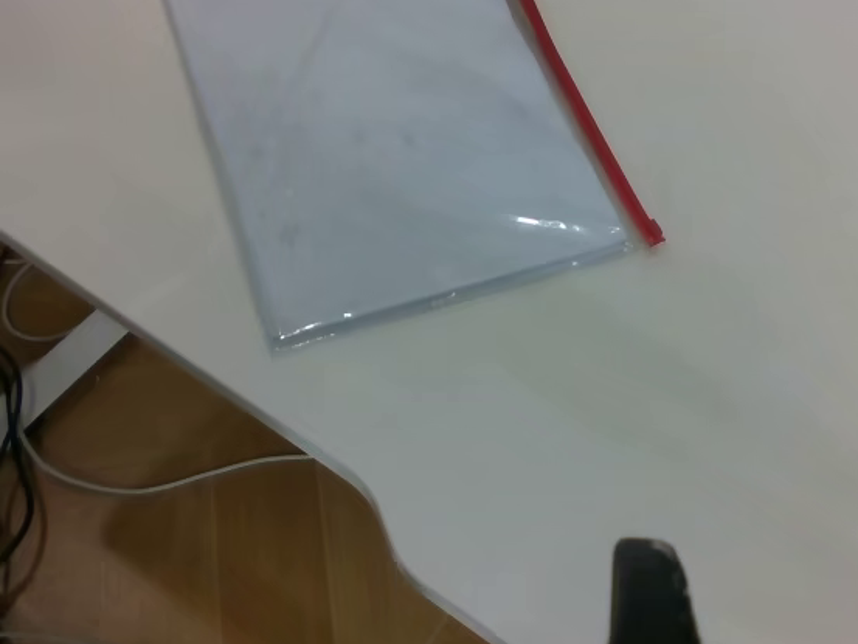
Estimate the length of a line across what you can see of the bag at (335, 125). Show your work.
Actual size ≈ 23.1 cm
Endpoints: (215, 162), (559, 58)
Size in the image = √((559 − 215)² + (162 − 58)²) = 359 px
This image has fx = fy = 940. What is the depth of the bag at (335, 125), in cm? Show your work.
Depth = focal length × actual size / size in the image = 940 × 23.1 / 359 = 60.5 cm
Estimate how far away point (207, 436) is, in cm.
132.0
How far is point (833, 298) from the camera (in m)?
0.557
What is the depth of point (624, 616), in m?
0.103
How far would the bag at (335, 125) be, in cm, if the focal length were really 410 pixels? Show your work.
Depth = focal length × actual size / size in the image = 410 × 23.1 / 359 = 26.4 cm
